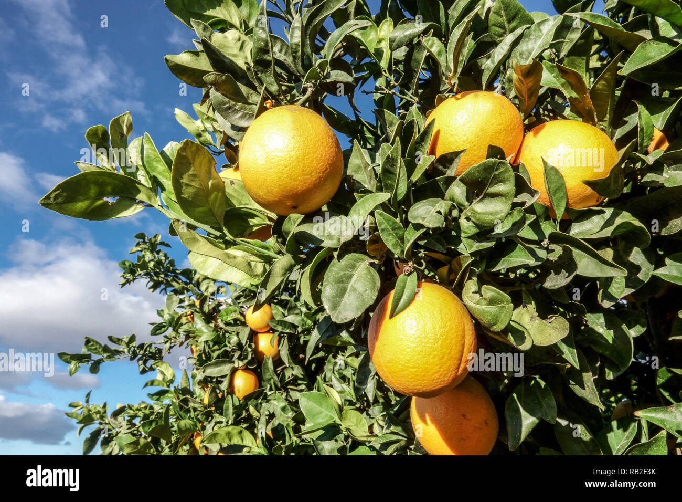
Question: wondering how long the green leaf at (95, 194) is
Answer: 3.5 inches

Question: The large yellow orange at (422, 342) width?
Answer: 3.1 inches

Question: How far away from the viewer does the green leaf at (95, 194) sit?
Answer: 16.2 inches

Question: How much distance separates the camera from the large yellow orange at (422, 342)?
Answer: 14.6 inches

